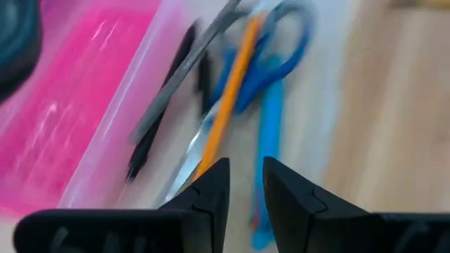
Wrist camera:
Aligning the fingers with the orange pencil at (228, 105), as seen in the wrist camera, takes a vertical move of two centimetres up.
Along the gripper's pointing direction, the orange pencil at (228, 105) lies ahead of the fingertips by five centimetres.
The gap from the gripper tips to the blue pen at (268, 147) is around four centimetres.
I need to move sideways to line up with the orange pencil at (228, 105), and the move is one centimetre to the left.
